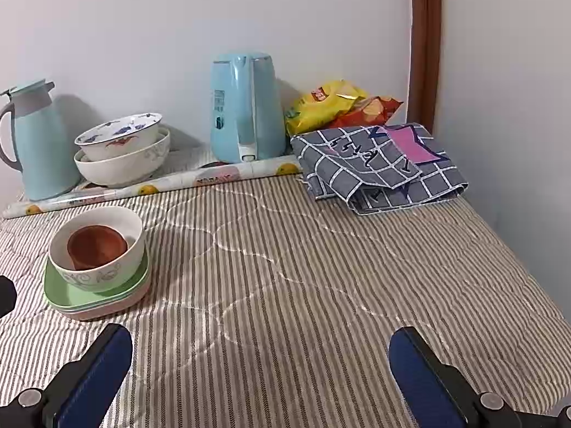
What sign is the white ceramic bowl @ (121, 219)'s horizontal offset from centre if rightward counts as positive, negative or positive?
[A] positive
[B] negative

B

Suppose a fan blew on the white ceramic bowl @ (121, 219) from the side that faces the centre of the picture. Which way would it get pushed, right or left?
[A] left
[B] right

A

